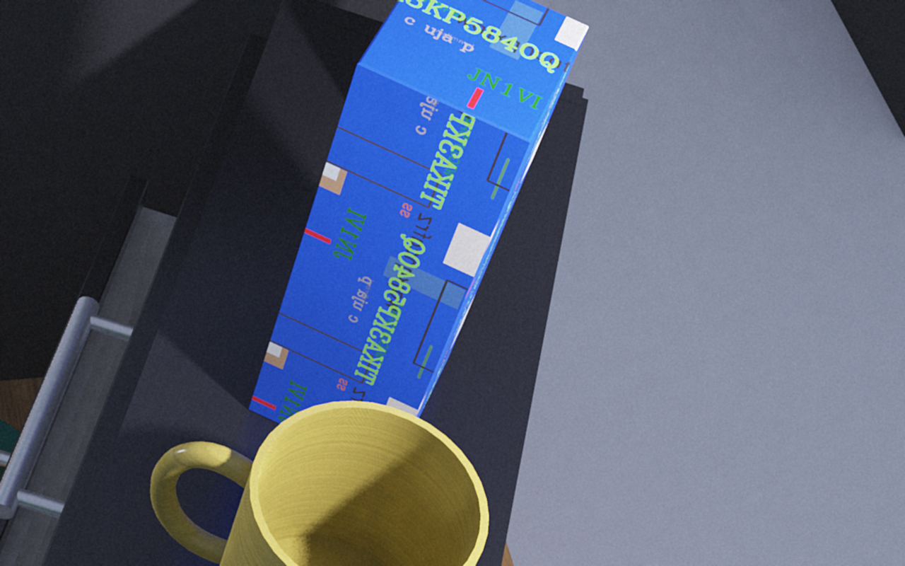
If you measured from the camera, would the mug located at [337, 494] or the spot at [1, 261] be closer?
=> The mug located at [337, 494].
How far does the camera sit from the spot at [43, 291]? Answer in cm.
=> 127 cm.
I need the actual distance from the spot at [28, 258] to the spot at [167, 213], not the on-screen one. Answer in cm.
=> 9 cm.
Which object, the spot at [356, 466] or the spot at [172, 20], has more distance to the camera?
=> The spot at [172, 20].
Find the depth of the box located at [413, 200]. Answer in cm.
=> 74 cm.
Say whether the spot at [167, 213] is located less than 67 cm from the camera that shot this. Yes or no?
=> No.
